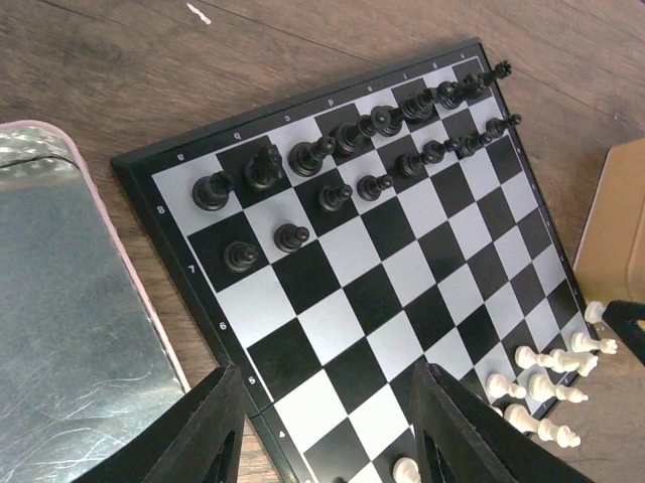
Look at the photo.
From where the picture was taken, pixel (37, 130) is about 14.4 cm away.
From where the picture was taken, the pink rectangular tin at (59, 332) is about 17.5 cm away.
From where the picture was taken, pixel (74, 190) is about 18.3 cm away.
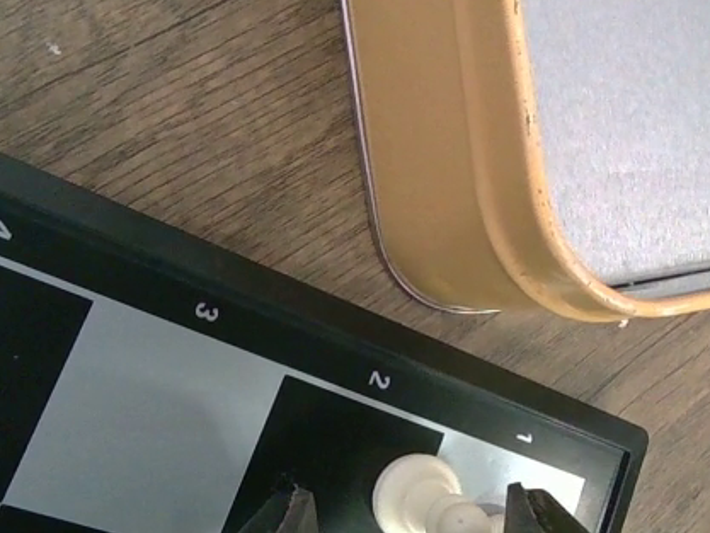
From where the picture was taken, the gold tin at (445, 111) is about 9.7 cm away.
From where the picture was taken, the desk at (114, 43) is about 12.2 cm away.
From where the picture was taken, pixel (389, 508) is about 11.2 cm away.
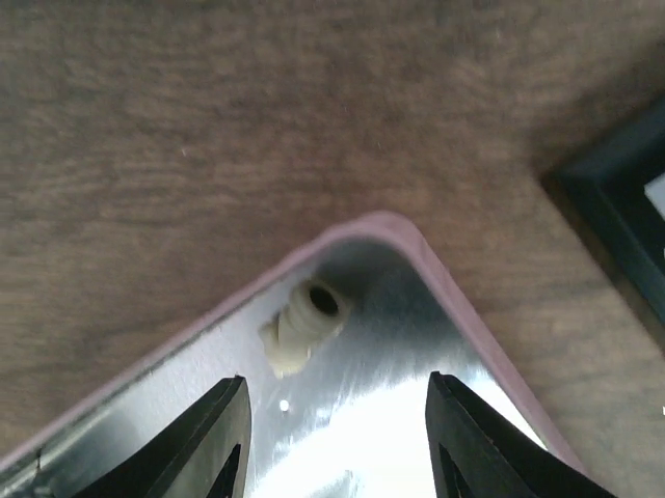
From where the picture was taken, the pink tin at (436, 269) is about 12.2 cm away.
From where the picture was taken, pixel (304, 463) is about 13.6 cm away.
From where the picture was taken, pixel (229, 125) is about 13.0 cm away.
